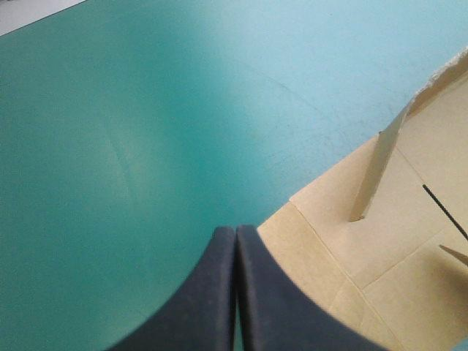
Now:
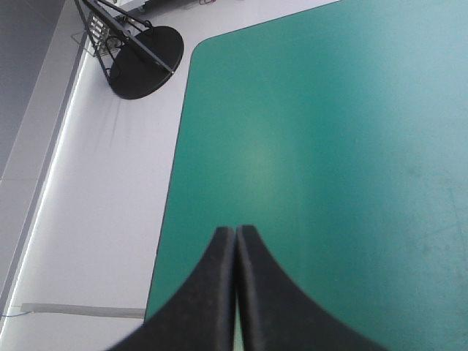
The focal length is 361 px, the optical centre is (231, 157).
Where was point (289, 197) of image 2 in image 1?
[120, 189]
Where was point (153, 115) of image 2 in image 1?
out of view
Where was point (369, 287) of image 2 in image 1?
hidden
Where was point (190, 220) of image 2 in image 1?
[17, 244]
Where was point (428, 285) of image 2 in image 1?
hidden
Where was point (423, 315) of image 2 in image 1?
hidden
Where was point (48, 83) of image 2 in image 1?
out of view
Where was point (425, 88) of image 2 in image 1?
[221, 57]
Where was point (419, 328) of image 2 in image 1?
hidden
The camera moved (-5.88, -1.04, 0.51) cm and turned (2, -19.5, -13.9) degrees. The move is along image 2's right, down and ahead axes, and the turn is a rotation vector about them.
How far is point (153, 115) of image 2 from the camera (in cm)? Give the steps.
Same point in image 1: out of view, so can't triangulate
Estimated depth ≈ 82.6 cm
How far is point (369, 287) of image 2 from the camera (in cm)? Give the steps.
Same point in image 1: hidden, so can't triangulate
Estimated depth ≈ 35.9 cm
